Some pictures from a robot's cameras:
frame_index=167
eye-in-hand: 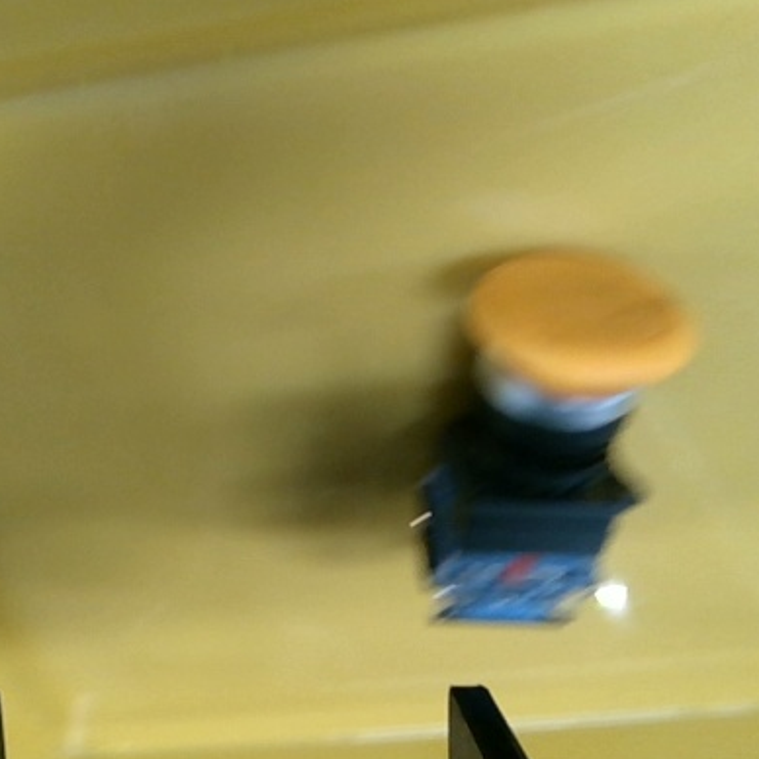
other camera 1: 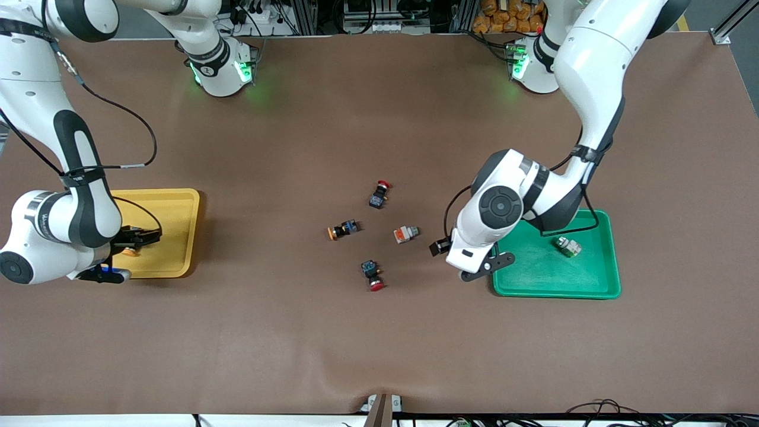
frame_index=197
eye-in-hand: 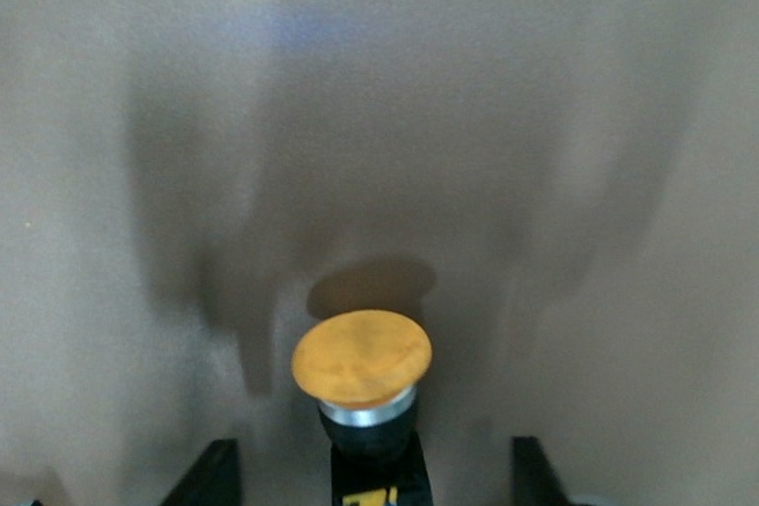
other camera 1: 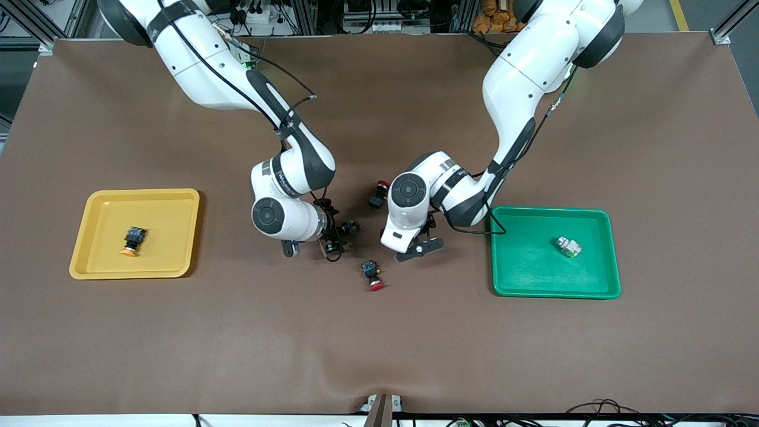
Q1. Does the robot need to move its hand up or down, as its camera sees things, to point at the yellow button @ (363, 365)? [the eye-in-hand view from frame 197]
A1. up

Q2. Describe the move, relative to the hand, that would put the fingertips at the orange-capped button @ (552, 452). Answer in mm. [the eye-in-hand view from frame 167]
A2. right by 63 millimetres, up by 56 millimetres and back by 14 millimetres

